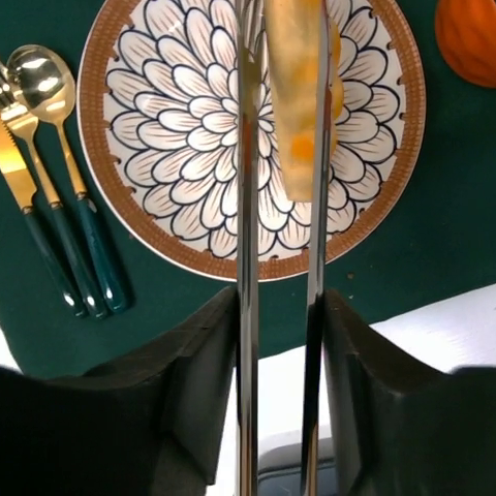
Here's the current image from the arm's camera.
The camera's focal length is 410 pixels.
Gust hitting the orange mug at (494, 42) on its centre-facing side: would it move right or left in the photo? right
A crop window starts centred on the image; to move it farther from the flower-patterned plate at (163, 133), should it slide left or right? right
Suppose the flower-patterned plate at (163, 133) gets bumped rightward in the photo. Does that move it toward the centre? yes
